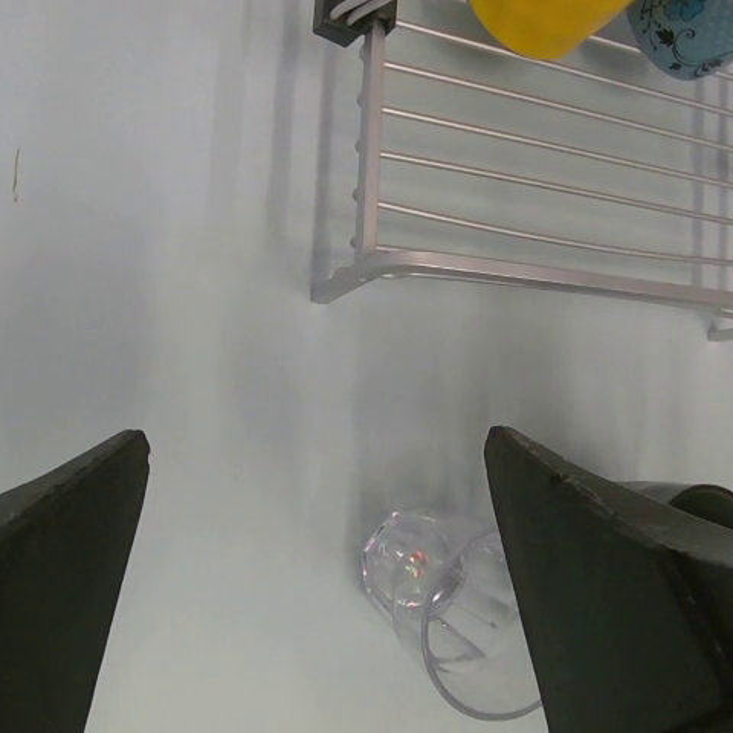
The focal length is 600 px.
(1) If the blue mug located at (692,38) started tipping sideways toward the yellow mug located at (539,29), which side of the blue mug located at (692,38), left or right as the camera sees it, would need a brace?
Solution: Left.
(2) To tow the blue mug located at (692,38) farther from the yellow mug located at (539,29), which way should the robot drag it, right or left?
Solution: Right.
